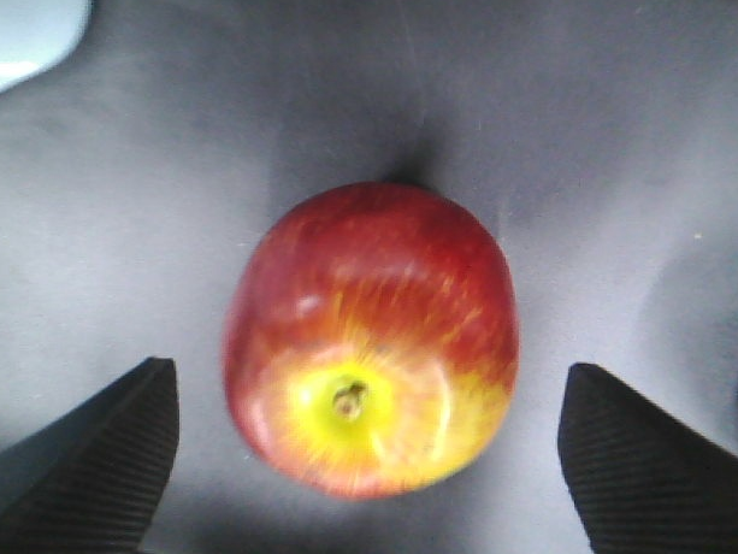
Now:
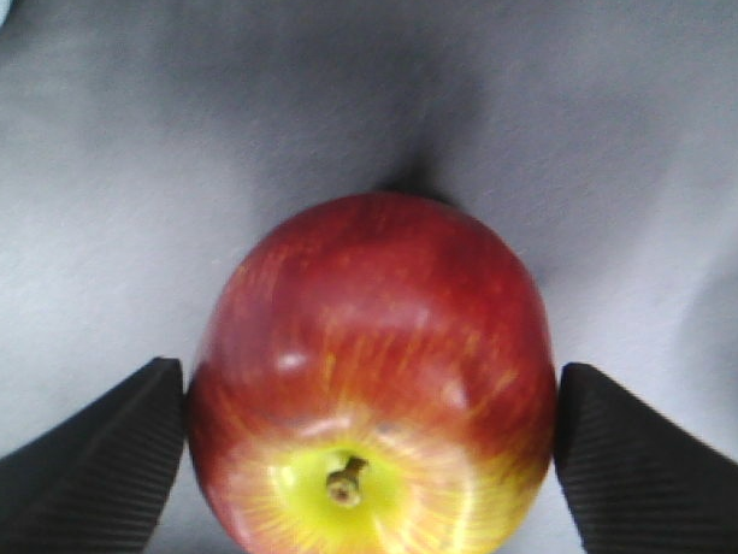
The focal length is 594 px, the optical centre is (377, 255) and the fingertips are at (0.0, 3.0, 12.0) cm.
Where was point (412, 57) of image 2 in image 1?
[412, 75]
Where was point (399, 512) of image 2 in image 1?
[391, 423]
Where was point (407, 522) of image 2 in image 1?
[398, 430]
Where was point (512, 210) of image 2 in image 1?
[494, 202]
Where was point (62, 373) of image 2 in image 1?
[101, 343]
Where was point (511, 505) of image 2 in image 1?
[478, 417]
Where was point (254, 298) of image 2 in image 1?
[279, 254]
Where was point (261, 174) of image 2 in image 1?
[283, 169]
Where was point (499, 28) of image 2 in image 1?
[484, 52]
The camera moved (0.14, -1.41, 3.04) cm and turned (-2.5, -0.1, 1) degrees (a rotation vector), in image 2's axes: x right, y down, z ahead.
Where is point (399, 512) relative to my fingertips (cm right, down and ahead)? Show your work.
Match in image 1: (391, 423)
Lens distortion: small
Corrected for the turn = (391, 423) rotated by (2.5, 0.1, -1) degrees = (395, 395)
Shift in y = 395 - 512 = -117 px
Pixels from centre = 395 - 255 = 140 px
Depth = (focal length * move down - pixels from centre * move ahead) / shift = (594 * (-1.41) - 140 * 3.04) / (-117) = (-837.54 - 425.6) / (-117) = -1263.14 / (-117) = 10.8 cm
Right of the camera = (x - centre x) * depth / focal length = (399 - 377) * 10.8 / 594 = 0.4 cm
Down from the camera = (y - centre y) * depth / focal length = (512 - 255) * 10.8 / 594 = 4.7 cm
From the fingertips = (right, down, depth) - fingertips = (0.4, 4.7, 10.8) - (0.0, 3.0, 12.0) = (0.4, 1.7, -1.2) cm
Would closing now pinch that exact spot? maybe
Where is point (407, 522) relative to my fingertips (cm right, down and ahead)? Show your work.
Match in image 1: (398, 430)
Lens distortion: small
Corrected for the turn = (398, 430) rotated by (2.5, 0.1, -1) degrees = (402, 402)
Shift in y = 402 - 522 = -120 px
Pixels from centre = 402 - 255 = 147 px
Depth = (focal length * move down - pixels from centre * move ahead) / shift = (594 * (-1.41) - 147 * 3.04) / (-120) = (-837.54 - 446.88) / (-120) = -1284.42 / (-120) = 10.7 cm
Right of the camera = (x - centre x) * depth / focal length = (407 - 377) * 10.7 / 594 = 0.5 cm
Down from the camera = (y - centre y) * depth / focal length = (522 - 255) * 10.7 / 594 = 4.8 cm
From the fingertips = (right, down, depth) - fingertips = (0.5, 4.8, 10.7) - (0.0, 3.0, 12.0) = (0.5, 1.8, -1.3) cm
Would closing now pinch that exact spot? maybe
